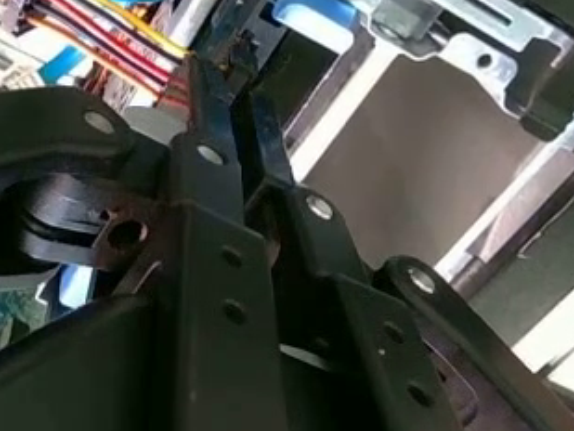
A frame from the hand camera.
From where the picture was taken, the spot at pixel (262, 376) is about 8 cm away.
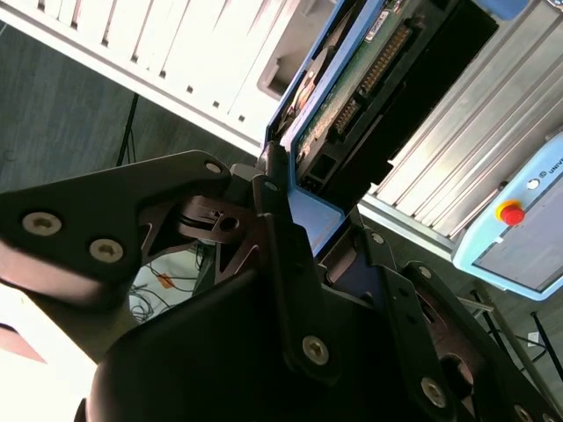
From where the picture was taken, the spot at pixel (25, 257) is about 6 cm away.
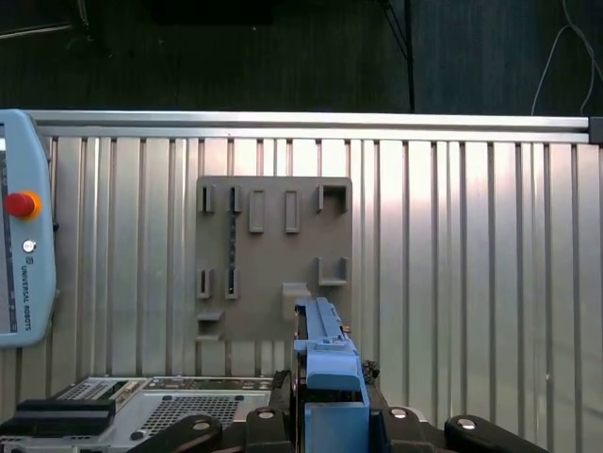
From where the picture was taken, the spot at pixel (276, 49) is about 133 cm away.
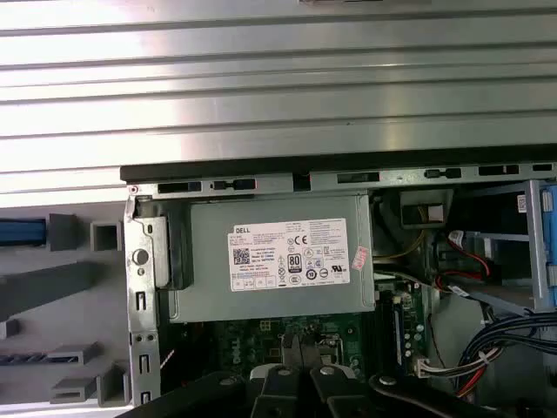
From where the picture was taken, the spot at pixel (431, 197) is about 23 cm away.
